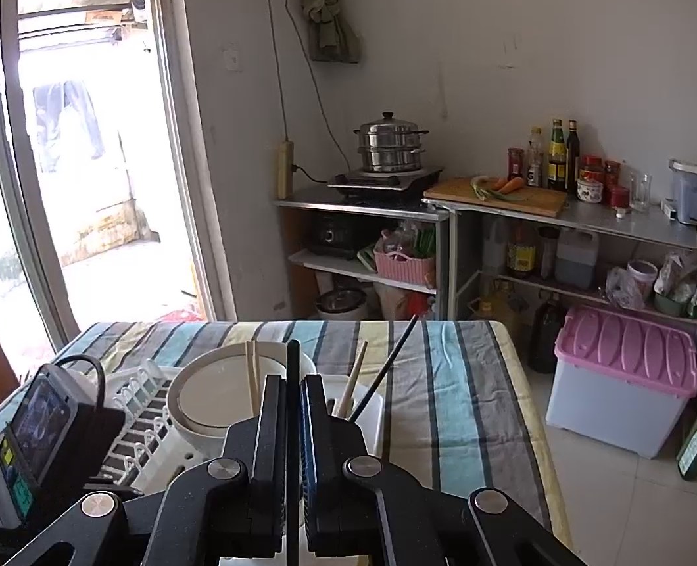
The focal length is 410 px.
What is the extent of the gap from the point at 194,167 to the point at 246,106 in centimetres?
31.0

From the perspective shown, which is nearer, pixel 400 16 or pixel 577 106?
pixel 577 106

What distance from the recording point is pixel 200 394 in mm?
395

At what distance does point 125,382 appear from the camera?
50.8 cm

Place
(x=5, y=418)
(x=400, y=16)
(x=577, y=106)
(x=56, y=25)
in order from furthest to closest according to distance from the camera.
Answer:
(x=56, y=25) → (x=400, y=16) → (x=577, y=106) → (x=5, y=418)

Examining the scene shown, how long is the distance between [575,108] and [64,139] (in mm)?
3073

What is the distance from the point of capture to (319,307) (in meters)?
1.775

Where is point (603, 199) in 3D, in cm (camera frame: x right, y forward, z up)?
(90.9, 119.8, 28.7)

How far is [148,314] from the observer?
2207 millimetres

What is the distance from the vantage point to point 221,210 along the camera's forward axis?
4.745 feet

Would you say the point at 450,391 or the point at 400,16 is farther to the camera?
the point at 400,16

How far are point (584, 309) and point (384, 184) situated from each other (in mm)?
876

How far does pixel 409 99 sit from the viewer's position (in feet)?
5.329

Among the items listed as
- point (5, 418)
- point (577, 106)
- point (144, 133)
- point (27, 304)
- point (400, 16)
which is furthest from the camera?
point (144, 133)

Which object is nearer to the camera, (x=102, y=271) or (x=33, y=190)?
(x=33, y=190)

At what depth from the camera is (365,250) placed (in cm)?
155.6

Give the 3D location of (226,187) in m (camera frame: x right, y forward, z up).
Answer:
(-0.449, 1.438, 0.362)

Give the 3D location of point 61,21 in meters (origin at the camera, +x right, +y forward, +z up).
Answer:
(-2.027, 1.960, 1.991)

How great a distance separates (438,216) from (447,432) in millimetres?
909

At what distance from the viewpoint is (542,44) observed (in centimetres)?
121.0

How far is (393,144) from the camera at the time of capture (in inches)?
56.14

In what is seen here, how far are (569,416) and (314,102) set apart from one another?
160.6cm

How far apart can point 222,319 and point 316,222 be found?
579mm
